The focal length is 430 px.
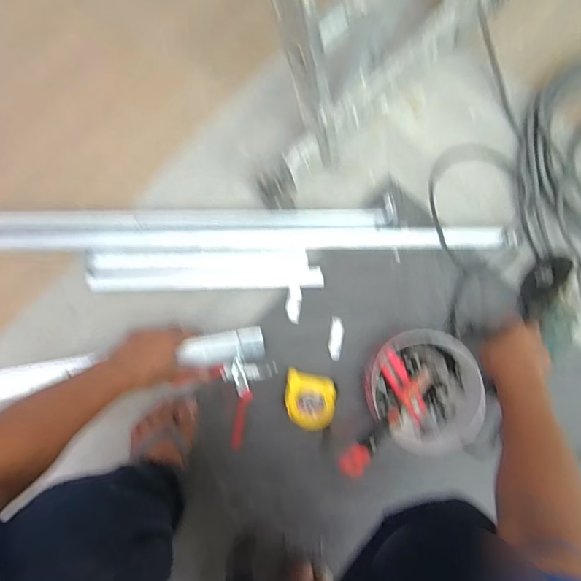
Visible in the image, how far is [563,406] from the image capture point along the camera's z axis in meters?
0.79

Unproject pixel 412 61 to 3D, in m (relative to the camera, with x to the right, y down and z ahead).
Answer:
(0.211, -0.395, 0.740)

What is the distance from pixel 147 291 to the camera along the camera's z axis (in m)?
0.74

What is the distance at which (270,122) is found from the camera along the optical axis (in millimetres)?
732

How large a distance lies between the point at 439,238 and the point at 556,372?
1.144ft

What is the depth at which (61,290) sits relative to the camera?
74.4 centimetres

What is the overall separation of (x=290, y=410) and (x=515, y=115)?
648 millimetres

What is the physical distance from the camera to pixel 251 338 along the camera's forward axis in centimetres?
66.2

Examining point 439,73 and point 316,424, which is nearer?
point 316,424

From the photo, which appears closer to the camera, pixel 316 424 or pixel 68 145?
pixel 316 424

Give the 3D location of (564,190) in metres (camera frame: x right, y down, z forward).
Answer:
(0.473, -0.173, 0.741)

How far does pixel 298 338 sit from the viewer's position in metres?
0.75

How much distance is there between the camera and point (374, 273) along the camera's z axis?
75.8cm

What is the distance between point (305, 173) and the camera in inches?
28.99

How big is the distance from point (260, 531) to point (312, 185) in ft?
1.91

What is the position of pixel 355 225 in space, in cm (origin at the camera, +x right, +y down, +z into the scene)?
(11.2, -11.2, 74.4)

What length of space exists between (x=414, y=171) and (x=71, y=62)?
0.67 meters

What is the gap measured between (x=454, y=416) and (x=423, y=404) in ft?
0.17

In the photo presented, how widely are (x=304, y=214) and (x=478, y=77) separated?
0.40 meters

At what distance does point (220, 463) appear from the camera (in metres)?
0.70

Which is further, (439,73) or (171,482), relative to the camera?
(439,73)
